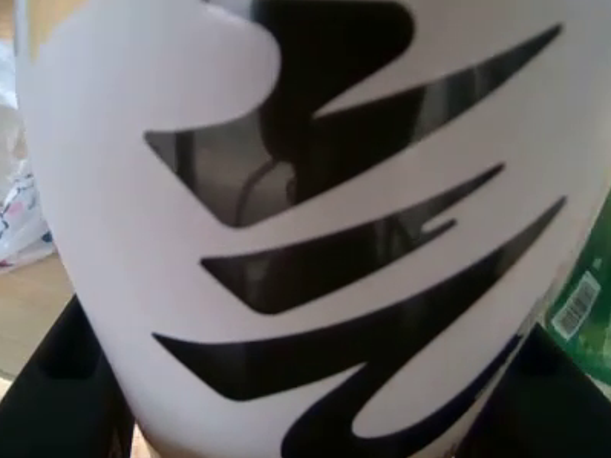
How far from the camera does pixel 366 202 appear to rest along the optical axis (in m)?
0.054

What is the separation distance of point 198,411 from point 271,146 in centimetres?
4.1

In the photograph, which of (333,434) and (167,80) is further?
(333,434)

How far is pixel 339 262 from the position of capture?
57 millimetres

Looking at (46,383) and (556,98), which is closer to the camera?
(556,98)

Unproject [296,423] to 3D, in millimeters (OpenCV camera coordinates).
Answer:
(-1, 27, 69)

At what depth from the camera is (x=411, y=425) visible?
0.073 meters

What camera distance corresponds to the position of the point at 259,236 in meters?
0.055

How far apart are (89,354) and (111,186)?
0.142 feet

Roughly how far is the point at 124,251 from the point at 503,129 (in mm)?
44

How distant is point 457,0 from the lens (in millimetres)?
47

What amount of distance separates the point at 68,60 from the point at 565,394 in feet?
0.280

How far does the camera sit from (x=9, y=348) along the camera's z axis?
0.288 meters

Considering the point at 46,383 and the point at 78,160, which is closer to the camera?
the point at 78,160

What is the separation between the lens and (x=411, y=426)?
0.240 feet

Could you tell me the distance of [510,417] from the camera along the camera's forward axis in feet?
0.259

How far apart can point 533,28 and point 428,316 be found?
33mm

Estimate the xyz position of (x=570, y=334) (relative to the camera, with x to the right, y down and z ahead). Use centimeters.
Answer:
(12.7, 5.2, 25.7)

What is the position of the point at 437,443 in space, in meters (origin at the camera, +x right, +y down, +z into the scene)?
(0.020, 0.033, 0.078)

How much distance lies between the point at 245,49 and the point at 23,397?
0.210 feet

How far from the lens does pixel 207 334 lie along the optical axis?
0.062 metres
